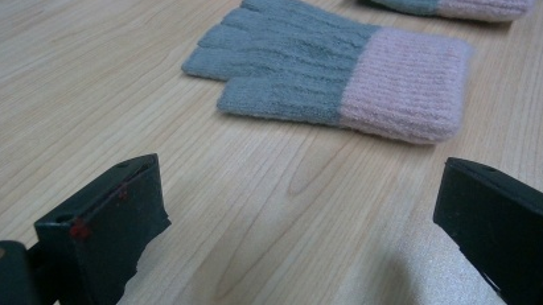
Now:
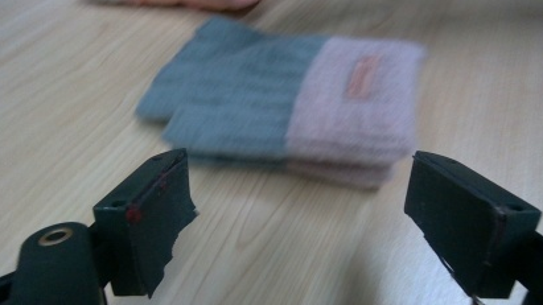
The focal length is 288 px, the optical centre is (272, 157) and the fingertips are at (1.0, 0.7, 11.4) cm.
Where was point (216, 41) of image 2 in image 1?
[265, 13]
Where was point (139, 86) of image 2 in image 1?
[184, 45]
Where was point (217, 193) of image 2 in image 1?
[265, 144]
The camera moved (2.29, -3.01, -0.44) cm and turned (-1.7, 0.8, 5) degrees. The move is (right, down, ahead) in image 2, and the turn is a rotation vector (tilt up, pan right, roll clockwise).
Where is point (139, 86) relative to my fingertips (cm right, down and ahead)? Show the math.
Match in image 1: (184, 45)
Lens distortion: small
With the camera's turn undone = (184, 45) rotated by (1.7, -0.8, -5) degrees = (169, 43)
Disparity in y = 43 - 86 = -43 px
Pixels from centre = 43 - 157 = -114 px
Depth = (focal length × move down - pixels from centre × move ahead) / disparity = (288 × (-3.01) - (-114) × (-0.44)) / (-43) = (-866.88 - 50.16) / (-43) = -917.04 / (-43) = 21.3 cm
Right of the camera = (x - centre x) × depth / focal length = (139 - 272) × 21.3 / 288 = -9.8 cm
Down from the camera = (y - centre y) × depth / focal length = (86 - 157) × 21.3 / 288 = -5.3 cm
Offset = (right, down, depth) - fingertips = (-9.8, -5.3, 21.3) - (1.0, 0.7, 11.4) = (-10.8, -6.0, 9.9) cm
Is that point where the fingertips would close? no
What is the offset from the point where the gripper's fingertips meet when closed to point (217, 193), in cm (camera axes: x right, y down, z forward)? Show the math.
Match in image 1: (265, 144)
Lens distortion: small
With the camera's turn undone = (265, 144) rotated by (1.7, -0.8, -5) degrees = (259, 136)
Disparity in y = 136 - 193 = -57 px
Pixels from centre = 136 - 157 = -21 px
Depth = (focal length × move down - pixels from centre × move ahead) / disparity = (288 × (-3.01) - (-21) × (-0.44)) / (-57) = (-866.88 - 9.24) / (-57) = -876.12 / (-57) = 15.4 cm
Right of the camera = (x - centre x) × depth / focal length = (217 - 272) × 15.4 / 288 = -2.9 cm
Down from the camera = (y - centre y) × depth / focal length = (193 - 157) × 15.4 / 288 = 1.9 cm
Offset = (right, down, depth) - fingertips = (-2.9, 1.9, 15.4) - (1.0, 0.7, 11.4) = (-3.9, 1.2, 4.0) cm
Is that point where the fingertips would close? no
